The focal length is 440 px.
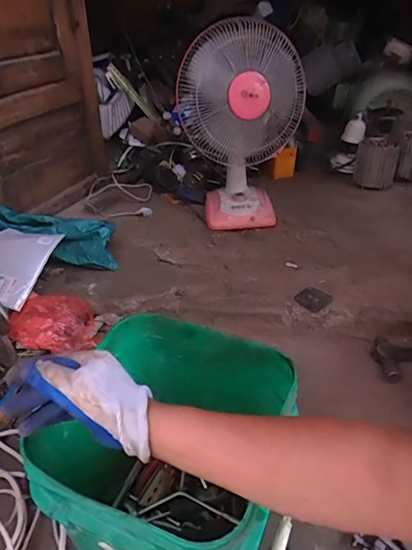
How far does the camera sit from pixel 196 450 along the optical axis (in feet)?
1.282

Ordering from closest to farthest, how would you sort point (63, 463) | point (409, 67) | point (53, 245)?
point (63, 463)
point (53, 245)
point (409, 67)

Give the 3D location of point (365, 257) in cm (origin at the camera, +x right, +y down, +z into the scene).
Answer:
(49.8, -5.4, 136.8)

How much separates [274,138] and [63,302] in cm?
111.5

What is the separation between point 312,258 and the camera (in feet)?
4.579

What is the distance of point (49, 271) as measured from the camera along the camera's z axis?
1.325m

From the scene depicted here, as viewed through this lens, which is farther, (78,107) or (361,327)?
(78,107)

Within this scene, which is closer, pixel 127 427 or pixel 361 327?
pixel 127 427

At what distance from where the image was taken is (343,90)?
2544mm

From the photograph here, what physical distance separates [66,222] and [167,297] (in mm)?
413

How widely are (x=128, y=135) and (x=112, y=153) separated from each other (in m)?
0.184

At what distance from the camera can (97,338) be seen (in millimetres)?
1184

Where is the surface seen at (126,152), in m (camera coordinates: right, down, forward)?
(-0.368, -0.565, 2.037)

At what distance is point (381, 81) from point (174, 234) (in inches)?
56.98

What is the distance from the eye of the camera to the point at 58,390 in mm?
397

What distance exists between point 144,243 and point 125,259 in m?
0.101

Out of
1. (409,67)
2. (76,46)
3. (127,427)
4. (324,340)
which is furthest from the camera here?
(409,67)

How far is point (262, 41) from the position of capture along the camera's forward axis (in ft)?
4.470

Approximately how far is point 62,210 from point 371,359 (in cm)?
121.7

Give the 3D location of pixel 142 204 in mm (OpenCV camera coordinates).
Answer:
(-250, -277, 1720)

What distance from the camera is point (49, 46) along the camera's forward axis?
1.493 meters

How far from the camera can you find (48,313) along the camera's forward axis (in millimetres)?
1129

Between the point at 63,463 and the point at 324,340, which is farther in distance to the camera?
the point at 324,340
